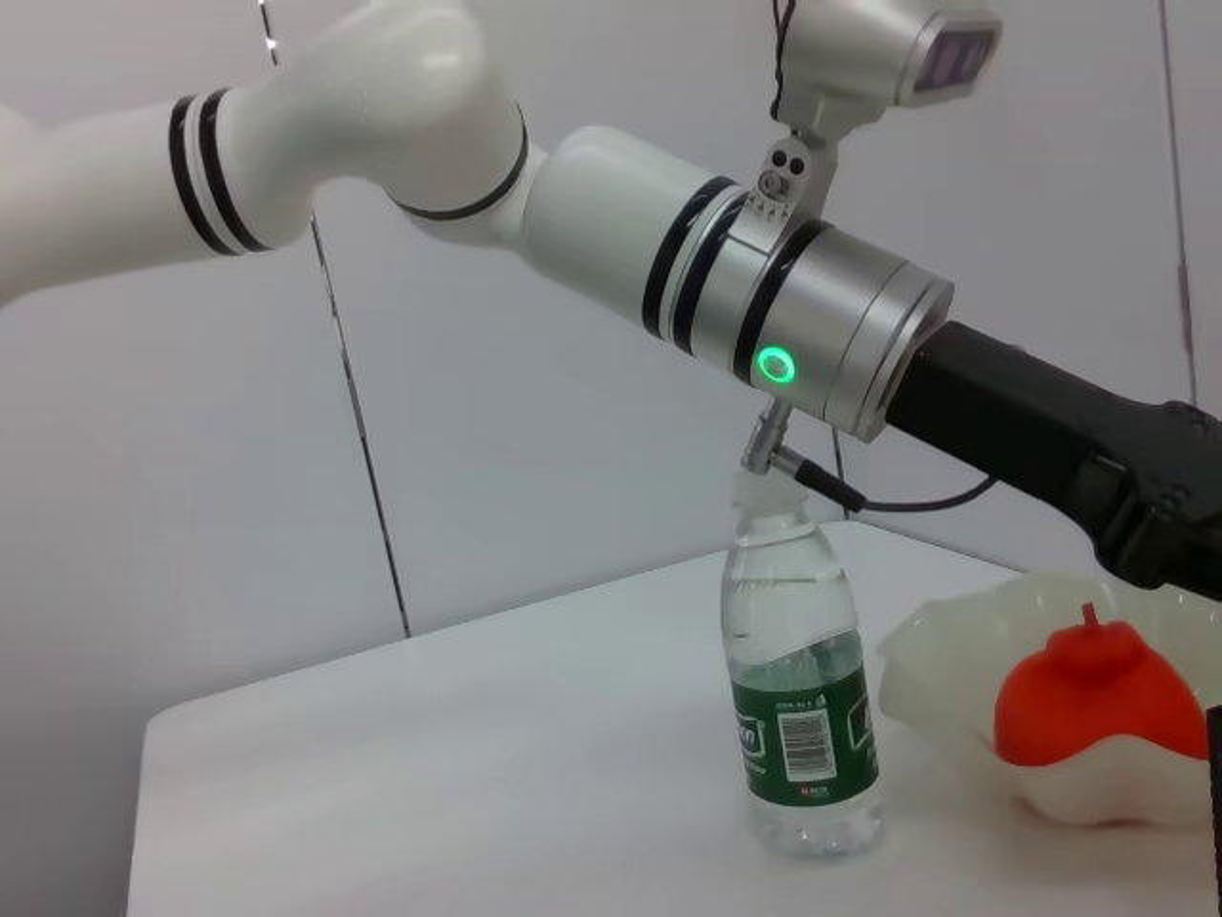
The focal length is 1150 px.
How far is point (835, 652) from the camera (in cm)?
49.6
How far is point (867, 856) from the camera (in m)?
0.51
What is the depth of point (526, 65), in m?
0.90
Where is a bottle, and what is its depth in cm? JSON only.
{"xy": [791, 635], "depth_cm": 49.3}
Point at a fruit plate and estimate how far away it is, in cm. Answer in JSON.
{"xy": [951, 654], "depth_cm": 60.7}
